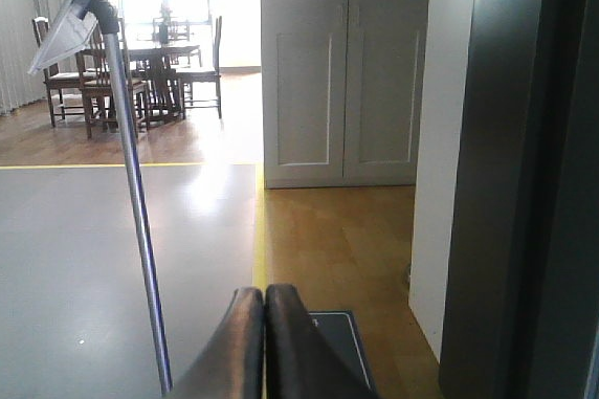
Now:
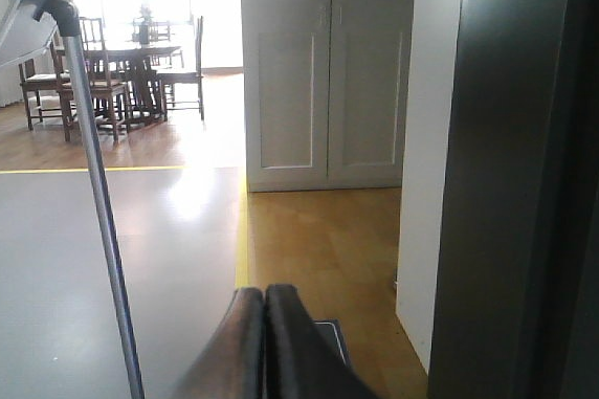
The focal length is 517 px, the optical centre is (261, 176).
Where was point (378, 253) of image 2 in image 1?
[392, 249]
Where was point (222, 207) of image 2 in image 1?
[240, 203]
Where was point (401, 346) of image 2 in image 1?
[414, 336]
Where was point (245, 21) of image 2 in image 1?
[264, 21]
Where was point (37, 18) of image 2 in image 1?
[81, 17]
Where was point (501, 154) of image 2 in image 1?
[509, 147]
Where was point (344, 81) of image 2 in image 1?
[360, 80]
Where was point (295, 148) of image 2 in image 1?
[312, 145]
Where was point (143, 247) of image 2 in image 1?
[164, 240]
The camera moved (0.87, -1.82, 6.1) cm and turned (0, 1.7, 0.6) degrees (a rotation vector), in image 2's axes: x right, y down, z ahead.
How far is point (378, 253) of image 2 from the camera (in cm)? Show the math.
Match in image 1: (392, 249)
Lens distortion: small
Corrected for the turn = (392, 249) rotated by (0, -1.7, -0.6) degrees = (377, 247)
Parallax in y = 247 − 253 = -6 px, too small to triangulate
Estimated depth ≈ 214.8 cm
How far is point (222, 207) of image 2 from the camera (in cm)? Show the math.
Match in image 1: (240, 203)
Lens distortion: small
Corrected for the turn = (240, 203) rotated by (0, -1.7, -0.6) degrees = (225, 203)
Parallax in y = 203 − 207 = -4 px, too small to triangulate
Estimated depth ≈ 267.1 cm
